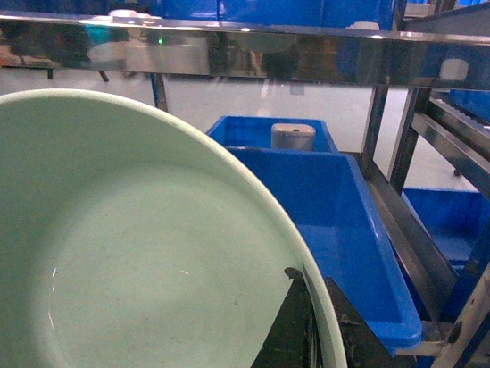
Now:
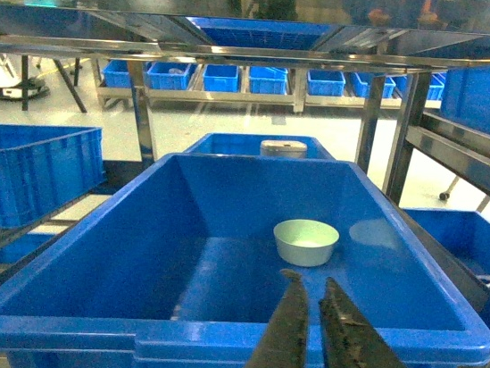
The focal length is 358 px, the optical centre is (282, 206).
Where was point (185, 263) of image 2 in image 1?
hidden
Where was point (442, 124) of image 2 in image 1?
[446, 114]
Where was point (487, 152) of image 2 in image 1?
[481, 147]
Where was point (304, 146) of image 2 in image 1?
[313, 131]
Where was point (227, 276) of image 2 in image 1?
hidden
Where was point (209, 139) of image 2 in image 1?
[223, 123]
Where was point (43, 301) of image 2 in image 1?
hidden
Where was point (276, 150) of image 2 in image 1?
[285, 135]
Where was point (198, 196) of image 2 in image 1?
hidden
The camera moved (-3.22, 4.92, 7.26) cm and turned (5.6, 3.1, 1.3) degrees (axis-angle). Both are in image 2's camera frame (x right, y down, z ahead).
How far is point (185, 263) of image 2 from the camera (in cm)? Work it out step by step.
In image 1: hidden, so can't triangulate
Depth by eye ≈ 62.1 cm
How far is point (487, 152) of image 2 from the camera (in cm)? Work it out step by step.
In image 1: (481, 147)
Lens distortion: small
Without the rotation = (481, 147) rotated by (-5.6, -3.1, -1.3) degrees = (453, 180)
Parallax in x = 453 − 487 = -34 px
Pixels from centre = 453 − 282 = 171 px
Depth = (focal length × move right − pixels from centre × move ahead) ÷ parallax = (358 × (-3.22) − 171 × 7.26) ÷ (-34) = (-1152.76 − 1241.46) ÷ (-34) = -2394.22 ÷ (-34) = 70.4 cm
